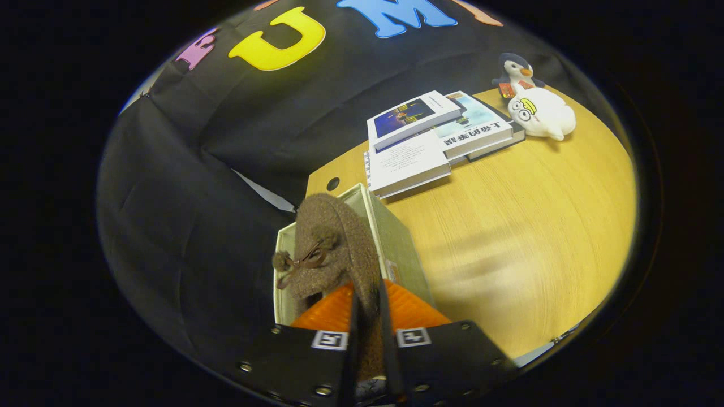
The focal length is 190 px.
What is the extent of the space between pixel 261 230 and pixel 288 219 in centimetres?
20.1

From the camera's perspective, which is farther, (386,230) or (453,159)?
(453,159)

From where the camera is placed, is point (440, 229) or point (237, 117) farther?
point (237, 117)

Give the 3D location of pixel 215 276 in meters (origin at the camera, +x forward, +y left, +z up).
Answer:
(0.509, 0.603, -0.299)

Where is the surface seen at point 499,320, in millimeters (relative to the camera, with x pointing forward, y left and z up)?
(191, -218, -207)

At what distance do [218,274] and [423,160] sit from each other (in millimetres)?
839

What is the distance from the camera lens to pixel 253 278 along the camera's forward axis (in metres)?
0.67

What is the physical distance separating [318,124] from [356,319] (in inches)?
28.70

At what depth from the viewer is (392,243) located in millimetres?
227

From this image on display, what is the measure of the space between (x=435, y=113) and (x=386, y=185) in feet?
0.76

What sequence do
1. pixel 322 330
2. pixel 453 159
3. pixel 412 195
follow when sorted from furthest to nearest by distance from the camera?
pixel 412 195, pixel 453 159, pixel 322 330

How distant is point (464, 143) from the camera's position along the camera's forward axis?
301 mm

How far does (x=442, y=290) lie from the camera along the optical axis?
0.907 feet

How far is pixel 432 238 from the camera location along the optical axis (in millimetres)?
331

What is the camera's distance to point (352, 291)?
0.12 m

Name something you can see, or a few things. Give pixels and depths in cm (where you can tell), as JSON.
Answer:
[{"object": "brown fuzzy shoe", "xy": [334, 249]}, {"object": "white plush toy", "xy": [540, 112]}, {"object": "small penguin plush", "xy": [513, 73]}, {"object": "wooden table", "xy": [526, 226], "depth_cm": 23.2}, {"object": "open storage box", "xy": [396, 237]}]

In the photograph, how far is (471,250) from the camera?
0.921ft

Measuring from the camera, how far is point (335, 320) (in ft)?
0.28
